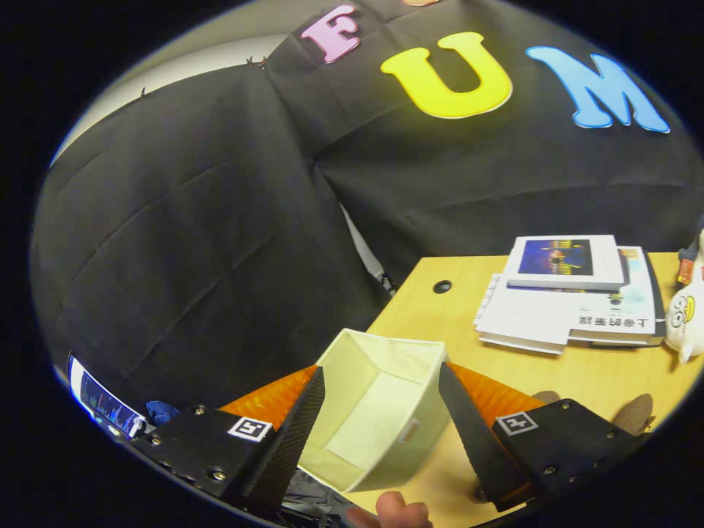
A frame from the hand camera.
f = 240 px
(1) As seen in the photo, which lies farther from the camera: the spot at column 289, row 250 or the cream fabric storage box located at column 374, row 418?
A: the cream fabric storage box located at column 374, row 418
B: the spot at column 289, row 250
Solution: B
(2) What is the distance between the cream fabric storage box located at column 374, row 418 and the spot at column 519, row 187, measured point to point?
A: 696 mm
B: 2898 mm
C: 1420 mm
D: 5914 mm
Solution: A
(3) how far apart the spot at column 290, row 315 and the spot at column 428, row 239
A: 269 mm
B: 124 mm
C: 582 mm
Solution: C
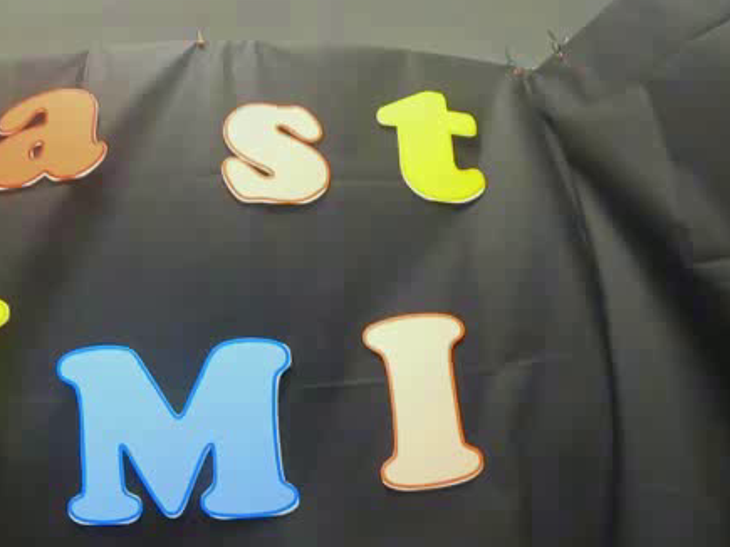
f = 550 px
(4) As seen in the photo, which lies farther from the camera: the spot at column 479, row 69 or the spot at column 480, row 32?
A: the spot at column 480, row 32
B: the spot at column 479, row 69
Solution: A
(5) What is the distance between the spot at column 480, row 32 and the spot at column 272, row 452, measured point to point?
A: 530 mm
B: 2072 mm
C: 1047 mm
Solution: B
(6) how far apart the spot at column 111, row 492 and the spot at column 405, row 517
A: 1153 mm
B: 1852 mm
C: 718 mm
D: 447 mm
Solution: D
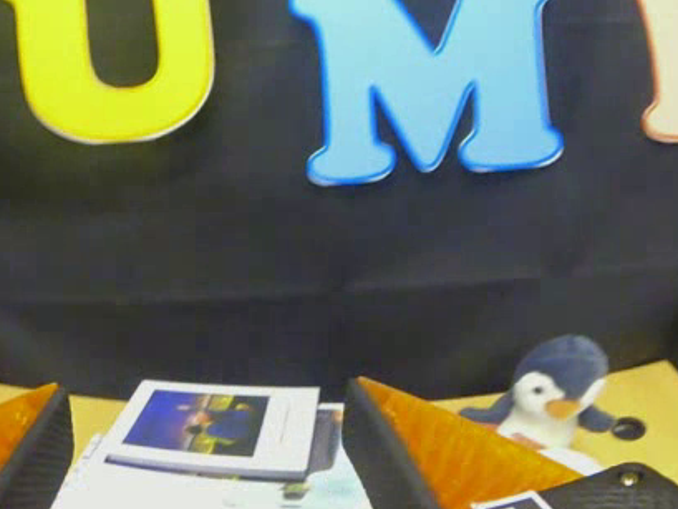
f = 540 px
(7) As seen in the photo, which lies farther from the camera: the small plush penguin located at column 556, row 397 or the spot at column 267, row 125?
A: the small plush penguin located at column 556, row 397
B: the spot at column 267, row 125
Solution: B
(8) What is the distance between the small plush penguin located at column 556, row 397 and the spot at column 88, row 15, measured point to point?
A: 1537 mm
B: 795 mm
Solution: B
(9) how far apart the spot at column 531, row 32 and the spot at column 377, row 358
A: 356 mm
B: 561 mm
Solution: B
